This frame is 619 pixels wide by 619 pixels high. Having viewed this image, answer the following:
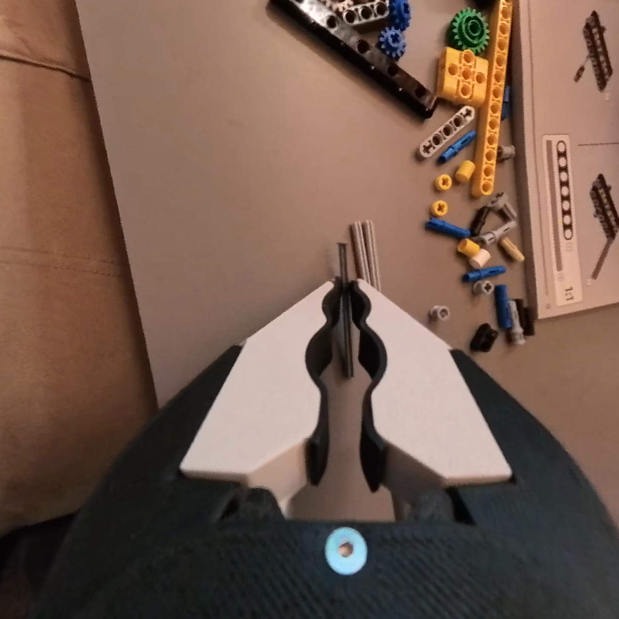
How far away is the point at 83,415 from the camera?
168 millimetres

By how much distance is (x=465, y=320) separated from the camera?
0.585 ft

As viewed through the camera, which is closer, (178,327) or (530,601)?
(530,601)

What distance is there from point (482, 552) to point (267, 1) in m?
0.204

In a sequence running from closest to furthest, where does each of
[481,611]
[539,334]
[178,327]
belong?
[481,611]
[178,327]
[539,334]

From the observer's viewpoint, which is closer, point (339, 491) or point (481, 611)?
point (481, 611)

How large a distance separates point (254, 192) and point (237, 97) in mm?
40

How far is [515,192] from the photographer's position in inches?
7.15

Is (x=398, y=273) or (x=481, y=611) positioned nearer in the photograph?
(x=481, y=611)

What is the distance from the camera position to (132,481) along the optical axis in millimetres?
66

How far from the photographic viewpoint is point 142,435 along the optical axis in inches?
2.94

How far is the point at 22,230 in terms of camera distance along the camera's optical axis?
148mm

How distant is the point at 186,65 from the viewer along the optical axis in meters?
0.149

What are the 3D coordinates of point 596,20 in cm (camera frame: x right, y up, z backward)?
(16.1, 16.1, -17.7)

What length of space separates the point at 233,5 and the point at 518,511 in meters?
0.200

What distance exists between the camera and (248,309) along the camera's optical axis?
6.20 inches

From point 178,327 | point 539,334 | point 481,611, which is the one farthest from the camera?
point 539,334

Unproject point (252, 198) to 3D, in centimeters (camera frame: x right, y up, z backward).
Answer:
(-2.4, 4.8, -15.6)

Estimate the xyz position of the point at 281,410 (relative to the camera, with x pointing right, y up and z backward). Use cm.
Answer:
(-0.6, -2.3, -7.7)

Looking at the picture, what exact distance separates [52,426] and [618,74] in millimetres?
351

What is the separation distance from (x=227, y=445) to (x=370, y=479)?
0.033 m

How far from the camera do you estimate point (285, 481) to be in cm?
6.9

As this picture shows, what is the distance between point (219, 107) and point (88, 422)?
151mm
